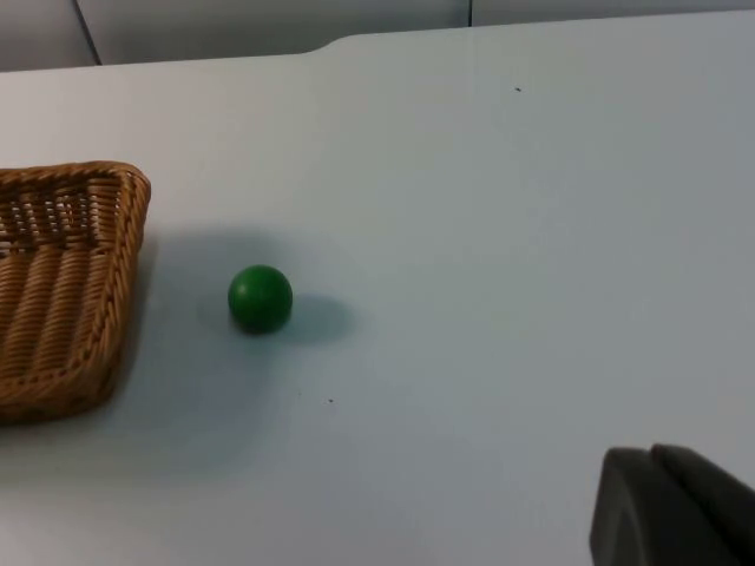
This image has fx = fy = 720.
Q: Would the green ball be right of centre in a horizontally flipped copy of this image?
A: Yes.
Q: Of the left or right border of the picture, which does the green ball sit away from?
A: Right.
Q: Which way should the basket seen at <72, 218> slide to reach the nearer side edge of the photo, right or left?
A: Left.
